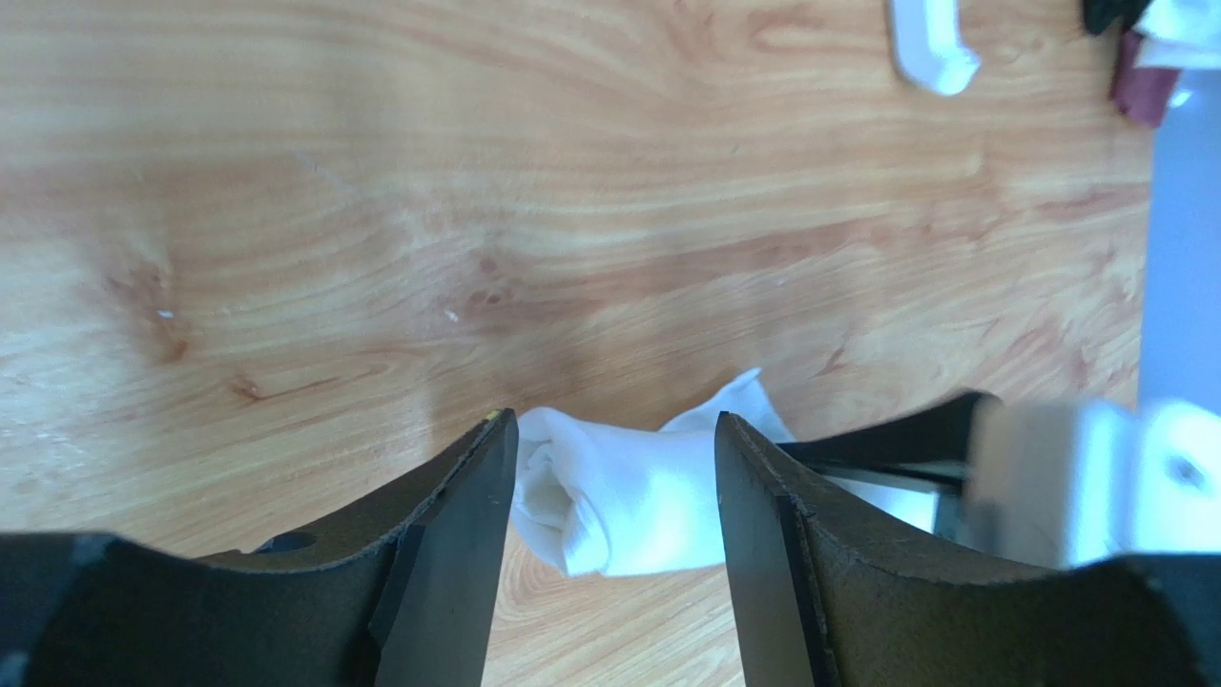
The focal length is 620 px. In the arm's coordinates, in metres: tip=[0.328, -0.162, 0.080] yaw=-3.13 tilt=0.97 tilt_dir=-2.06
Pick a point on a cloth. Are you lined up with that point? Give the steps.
Cloth: pixel (616, 513)
Going straight down, the gripper lands at: (493, 392)
Offset right in the picture ≈ 0.022 m
Offset up in the picture ≈ -0.033 m
Picture right, in the arm's axes = (cos(yaw), sin(yaw)) = (cos(-3.13), sin(-3.13)) = (-1.000, -0.012)
Picture up, in the arm's axes = (-sin(yaw), cos(yaw)) = (0.012, -1.000)
Move = offset right × picture right + offset up × picture up = 0.022 × (-1.000, -0.012) + (-0.033) × (0.012, -1.000) = (-0.022, 0.033) m
New position = tip + move = (0.328, -0.162) + (-0.022, 0.033) = (0.306, -0.129) m
Distance to move = √((-0.022)² + 0.033²) = 0.040 m
Lined up (within 0.02 m)? 0.040 ≥ 0.02, so no
